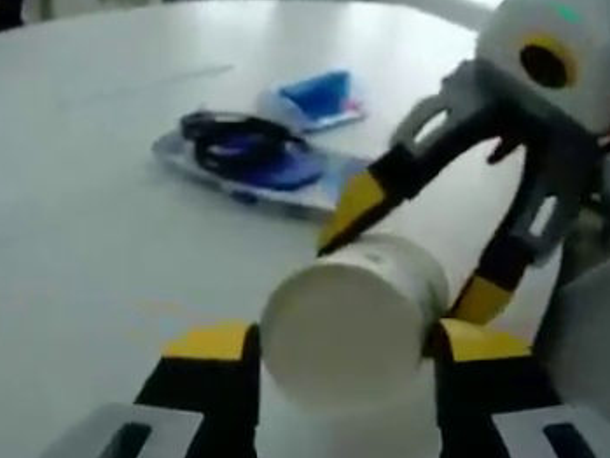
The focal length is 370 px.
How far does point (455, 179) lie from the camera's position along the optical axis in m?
0.417

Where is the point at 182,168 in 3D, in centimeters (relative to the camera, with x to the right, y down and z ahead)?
(-12.2, -5.6, 35.1)

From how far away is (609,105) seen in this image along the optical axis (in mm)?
110

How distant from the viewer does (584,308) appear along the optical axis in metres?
0.238

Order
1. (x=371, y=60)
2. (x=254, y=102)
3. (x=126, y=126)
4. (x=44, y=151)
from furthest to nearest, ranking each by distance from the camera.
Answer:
(x=371, y=60) → (x=254, y=102) → (x=126, y=126) → (x=44, y=151)

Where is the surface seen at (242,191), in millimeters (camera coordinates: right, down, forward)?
(-56, -33, 328)

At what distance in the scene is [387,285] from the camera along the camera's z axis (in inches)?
4.48

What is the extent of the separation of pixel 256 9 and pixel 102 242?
1.012 meters

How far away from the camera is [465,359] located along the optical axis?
3.19 inches

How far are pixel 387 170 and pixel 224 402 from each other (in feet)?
0.442

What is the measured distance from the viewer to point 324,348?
0.121 metres

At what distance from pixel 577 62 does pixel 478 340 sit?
111mm

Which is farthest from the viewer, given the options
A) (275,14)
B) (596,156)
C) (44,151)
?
(275,14)

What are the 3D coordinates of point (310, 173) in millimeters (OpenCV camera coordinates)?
(5, -54, 360)

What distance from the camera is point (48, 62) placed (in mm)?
505

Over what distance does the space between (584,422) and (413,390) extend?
0.583ft

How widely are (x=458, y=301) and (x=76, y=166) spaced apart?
1.170 ft

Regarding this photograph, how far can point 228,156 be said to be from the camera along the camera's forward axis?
345 mm

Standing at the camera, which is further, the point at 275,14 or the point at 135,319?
the point at 275,14

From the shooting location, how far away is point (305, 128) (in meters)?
0.442

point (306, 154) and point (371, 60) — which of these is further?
point (371, 60)

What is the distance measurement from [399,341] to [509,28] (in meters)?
0.128

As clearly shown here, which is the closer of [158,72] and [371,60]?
[158,72]
